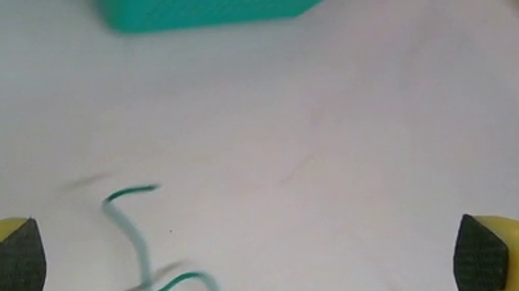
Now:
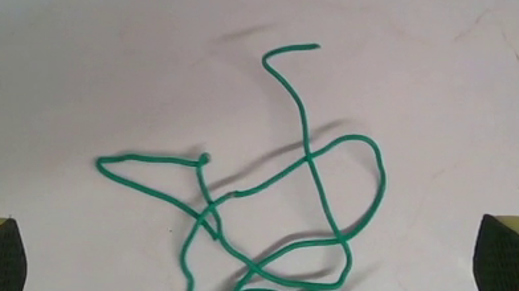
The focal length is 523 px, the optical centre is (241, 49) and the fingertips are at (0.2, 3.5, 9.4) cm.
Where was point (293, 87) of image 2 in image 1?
[135, 229]
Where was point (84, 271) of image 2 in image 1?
out of view
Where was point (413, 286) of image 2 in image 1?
out of view
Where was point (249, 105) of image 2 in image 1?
[91, 249]
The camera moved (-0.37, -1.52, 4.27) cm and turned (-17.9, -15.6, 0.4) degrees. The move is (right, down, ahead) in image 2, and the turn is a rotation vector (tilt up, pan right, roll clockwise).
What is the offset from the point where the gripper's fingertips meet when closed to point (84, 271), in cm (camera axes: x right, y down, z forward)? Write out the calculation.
Same point in image 1: out of view, so can't triangulate
Depth ~ 25.5 cm
Right of the camera ~ -7.8 cm
Down from the camera ~ 11.0 cm
From the fingertips = (right, down, depth) - fingertips = (-7.8, 11.0, 25.5) - (0.2, 3.5, 9.4) = (-8.0, 7.5, 16.1) cm
Is that point where the fingertips would close? no
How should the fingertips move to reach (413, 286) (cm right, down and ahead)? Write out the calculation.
Same point in image 1: out of view, so can't triangulate
Depth ~ 27.9 cm
Right of the camera ~ 9.3 cm
Down from the camera ~ 12.8 cm
From the fingertips = (right, down, depth) - fingertips = (9.3, 12.8, 27.9) - (0.2, 3.5, 9.4) = (9.1, 9.3, 18.5) cm
Is that point where the fingertips would close? no
